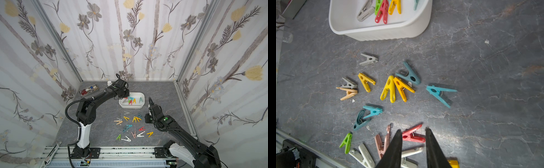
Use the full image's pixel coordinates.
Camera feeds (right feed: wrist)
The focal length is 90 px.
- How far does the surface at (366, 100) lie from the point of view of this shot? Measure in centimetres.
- 26 centimetres
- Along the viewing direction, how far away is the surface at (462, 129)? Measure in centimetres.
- 17 centimetres
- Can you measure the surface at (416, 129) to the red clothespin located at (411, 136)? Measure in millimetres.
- 20 millimetres
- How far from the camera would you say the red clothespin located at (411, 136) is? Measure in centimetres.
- 20 centimetres
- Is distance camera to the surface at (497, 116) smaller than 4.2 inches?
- No
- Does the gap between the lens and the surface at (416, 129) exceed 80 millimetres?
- Yes
